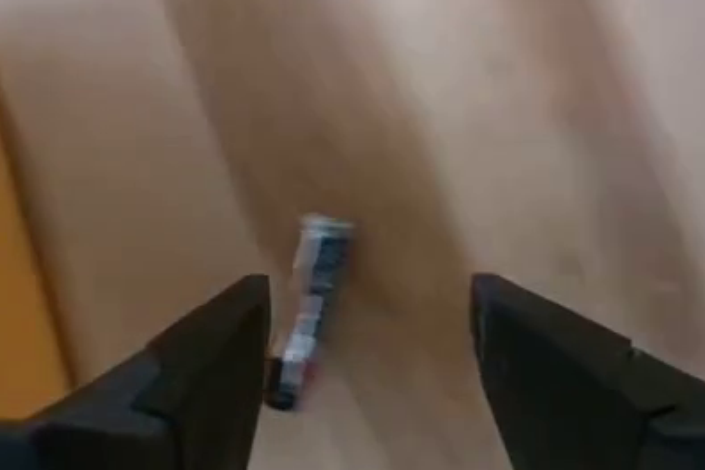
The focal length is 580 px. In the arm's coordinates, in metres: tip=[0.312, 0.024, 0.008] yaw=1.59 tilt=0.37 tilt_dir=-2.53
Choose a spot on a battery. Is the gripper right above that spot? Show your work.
Battery: pixel (306, 304)
Spot straight below the gripper: (391, 282)
Error right in the image ≈ -0.018 m
Error up in the image ≈ -0.005 m
Image right, in the arm's axes = (cos(yaw), sin(yaw)) = (cos(1.59), sin(1.59)) = (-0.019, 1.000)
Image up, in the arm's axes = (-sin(yaw), cos(yaw)) = (-1.000, -0.019)
Move = error right × image right + error up × image up = -0.018 × (-0.019, 1.000) + (-0.005) × (-1.000, -0.019) = (0.005, -0.018) m
Goal = tip + move = (0.312, 0.024) + (0.005, -0.018) = (0.317, 0.006) m
Distance to move = √(0.005² + (-0.018)²) = 0.019 m
Lined up (within 0.02 m)? 0.019 < 0.02, so yes
